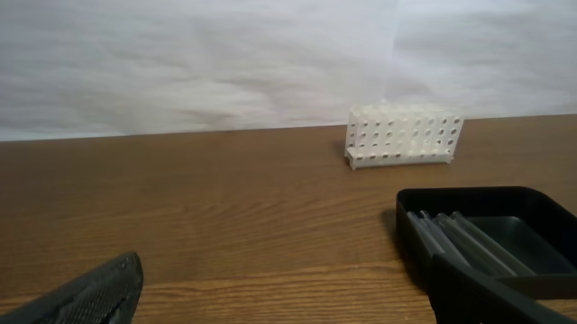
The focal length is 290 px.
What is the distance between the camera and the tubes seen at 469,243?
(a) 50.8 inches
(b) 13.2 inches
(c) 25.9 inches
(b)
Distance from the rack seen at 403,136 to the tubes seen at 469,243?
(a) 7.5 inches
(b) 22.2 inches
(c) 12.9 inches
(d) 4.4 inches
(a)
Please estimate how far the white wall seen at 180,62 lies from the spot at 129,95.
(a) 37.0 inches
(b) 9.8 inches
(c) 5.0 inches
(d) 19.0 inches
(c)
